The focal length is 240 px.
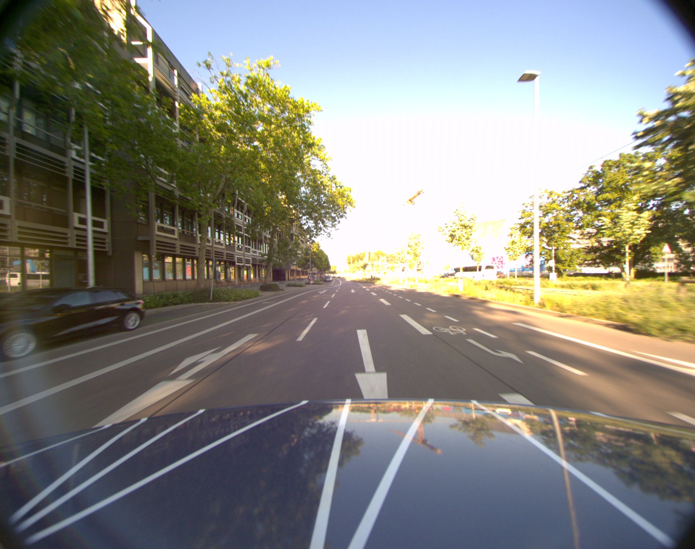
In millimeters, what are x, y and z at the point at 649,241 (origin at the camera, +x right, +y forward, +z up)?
(35005, 28465, 4141)

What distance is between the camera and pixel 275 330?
305 inches

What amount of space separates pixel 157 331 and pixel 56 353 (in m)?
2.52

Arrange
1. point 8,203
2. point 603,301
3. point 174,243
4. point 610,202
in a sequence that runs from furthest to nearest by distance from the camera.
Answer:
point 610,202
point 174,243
point 8,203
point 603,301

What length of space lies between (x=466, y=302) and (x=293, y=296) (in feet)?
43.6

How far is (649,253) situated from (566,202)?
11612 mm

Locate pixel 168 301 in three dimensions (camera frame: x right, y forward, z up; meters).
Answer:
(-9.83, 13.32, -1.35)

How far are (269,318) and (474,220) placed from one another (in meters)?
14.3

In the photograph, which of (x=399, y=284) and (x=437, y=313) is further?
(x=399, y=284)

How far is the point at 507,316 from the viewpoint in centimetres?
829

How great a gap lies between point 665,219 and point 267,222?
47.5m

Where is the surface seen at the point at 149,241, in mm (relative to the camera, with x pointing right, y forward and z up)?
(-13535, 16545, 2405)

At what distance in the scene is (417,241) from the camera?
25826 mm

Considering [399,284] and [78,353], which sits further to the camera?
[399,284]

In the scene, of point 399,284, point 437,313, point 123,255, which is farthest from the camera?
point 399,284

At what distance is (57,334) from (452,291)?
16803mm

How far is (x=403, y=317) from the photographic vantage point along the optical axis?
903cm

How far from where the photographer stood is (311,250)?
1916 inches

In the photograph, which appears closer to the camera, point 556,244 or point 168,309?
point 168,309

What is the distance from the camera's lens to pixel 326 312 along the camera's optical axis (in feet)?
36.3

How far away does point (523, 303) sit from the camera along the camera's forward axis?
10.2 metres

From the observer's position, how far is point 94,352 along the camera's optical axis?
6064mm

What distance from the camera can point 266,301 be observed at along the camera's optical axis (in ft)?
56.1
